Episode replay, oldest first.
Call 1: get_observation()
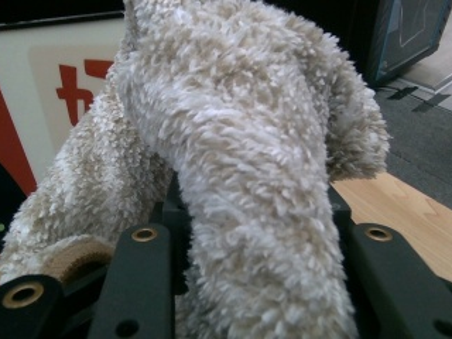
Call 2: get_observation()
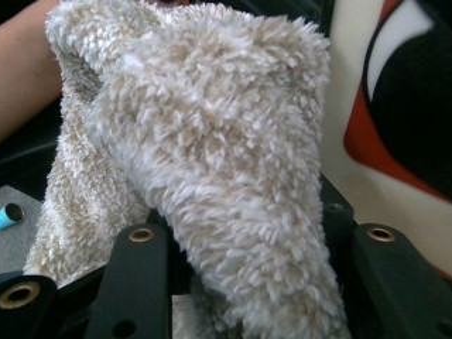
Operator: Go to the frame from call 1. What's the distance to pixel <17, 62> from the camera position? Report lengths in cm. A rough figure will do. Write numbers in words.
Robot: Fifteen centimetres
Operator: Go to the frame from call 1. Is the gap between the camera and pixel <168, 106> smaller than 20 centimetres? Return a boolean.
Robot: True
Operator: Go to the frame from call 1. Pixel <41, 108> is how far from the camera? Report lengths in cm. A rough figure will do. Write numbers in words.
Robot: Fifteen centimetres
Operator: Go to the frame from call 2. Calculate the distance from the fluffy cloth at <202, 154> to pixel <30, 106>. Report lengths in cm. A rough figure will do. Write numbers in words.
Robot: Twenty-three centimetres
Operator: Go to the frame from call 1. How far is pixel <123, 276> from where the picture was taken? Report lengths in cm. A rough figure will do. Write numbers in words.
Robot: Six centimetres
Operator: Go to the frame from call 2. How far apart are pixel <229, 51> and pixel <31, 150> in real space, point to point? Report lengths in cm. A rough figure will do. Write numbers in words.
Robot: Twenty-five centimetres
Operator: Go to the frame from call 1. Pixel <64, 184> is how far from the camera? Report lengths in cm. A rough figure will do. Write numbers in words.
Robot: Eleven centimetres
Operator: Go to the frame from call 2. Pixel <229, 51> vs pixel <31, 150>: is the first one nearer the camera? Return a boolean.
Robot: True
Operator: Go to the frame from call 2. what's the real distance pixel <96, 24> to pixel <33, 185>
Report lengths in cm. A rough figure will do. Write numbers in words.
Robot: Twenty-seven centimetres
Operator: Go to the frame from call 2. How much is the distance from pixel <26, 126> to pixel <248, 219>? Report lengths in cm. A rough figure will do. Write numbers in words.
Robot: Twenty-seven centimetres
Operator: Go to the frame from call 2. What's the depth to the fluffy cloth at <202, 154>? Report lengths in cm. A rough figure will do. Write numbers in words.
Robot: Seven centimetres
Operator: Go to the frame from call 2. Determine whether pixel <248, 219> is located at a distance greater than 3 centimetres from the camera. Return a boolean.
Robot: True
